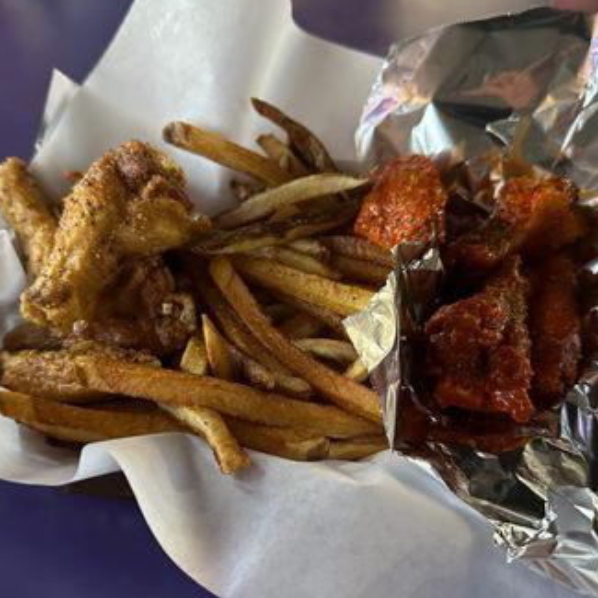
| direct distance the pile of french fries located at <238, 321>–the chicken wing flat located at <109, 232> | 6.1 cm. |
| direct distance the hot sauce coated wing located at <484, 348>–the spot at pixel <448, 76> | 17.2 cm. |
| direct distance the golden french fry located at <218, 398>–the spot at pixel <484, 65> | 22.5 cm. |
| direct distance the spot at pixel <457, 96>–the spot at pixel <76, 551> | 27.3 cm. |
